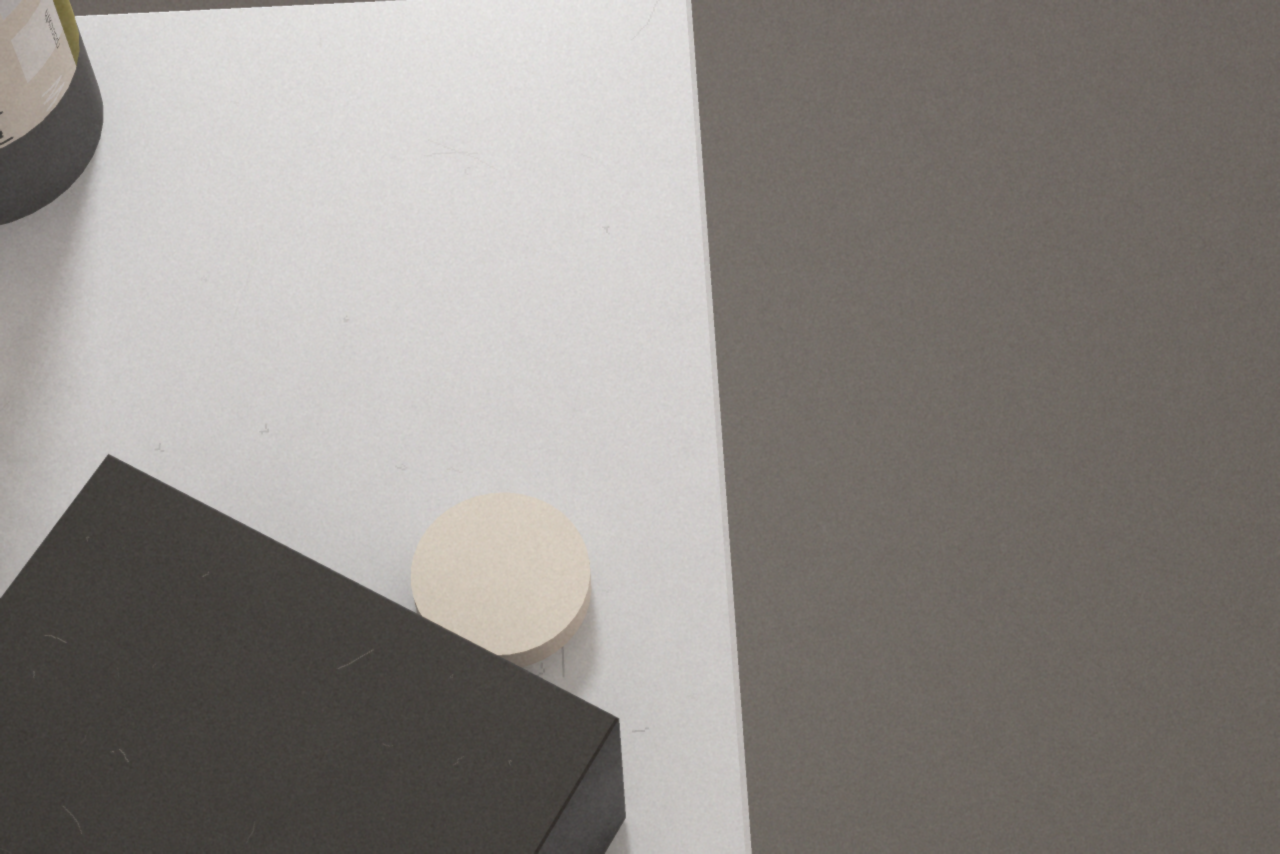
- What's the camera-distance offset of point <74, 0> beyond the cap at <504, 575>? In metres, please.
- The gap is 1.18 metres.
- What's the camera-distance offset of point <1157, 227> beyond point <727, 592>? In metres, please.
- The gap is 1.05 metres.
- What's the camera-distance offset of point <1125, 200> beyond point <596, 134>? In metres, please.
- The gap is 0.97 metres.
